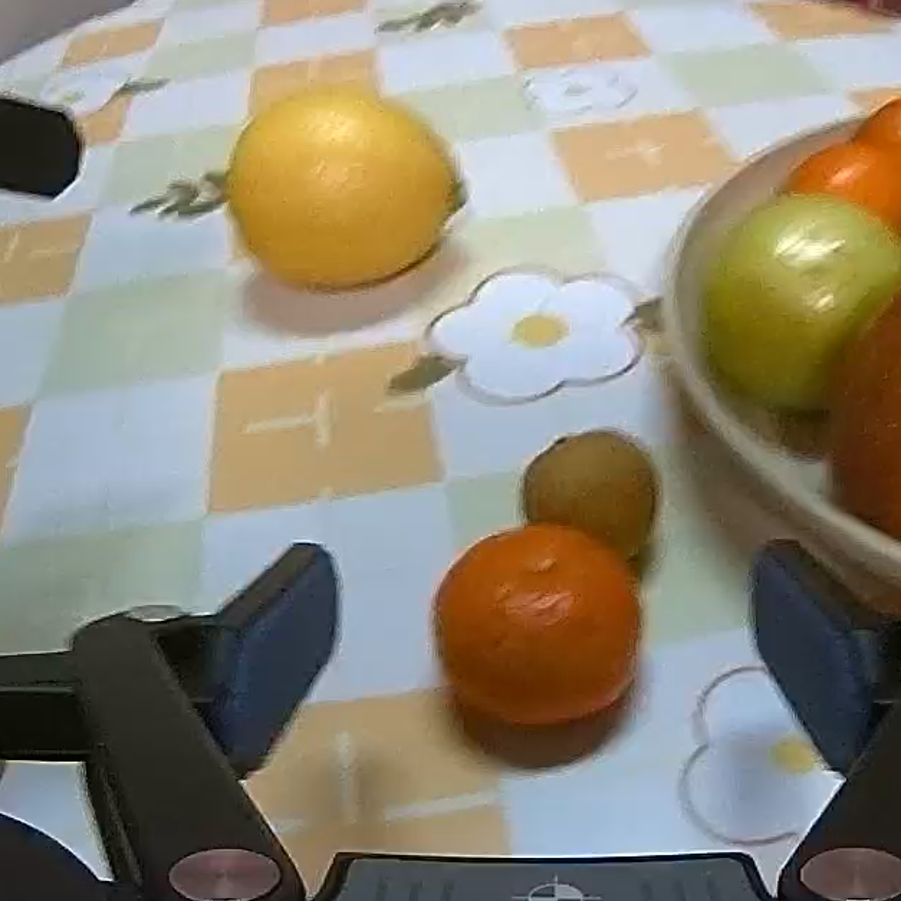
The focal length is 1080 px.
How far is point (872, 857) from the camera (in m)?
0.060
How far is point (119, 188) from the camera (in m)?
0.371
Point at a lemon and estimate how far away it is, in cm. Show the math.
Location: (341, 191)
Opposite edges: (239, 236), (437, 137)
Apparent span = √((437 - 239)² + (236 - 137)²) = 221 px
Physical span ≈ 5.9 cm
Distance = focal length · physical span / apparent span = 1080 · 5.9 / 221 = 28.8 cm
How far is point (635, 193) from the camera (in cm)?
32.8
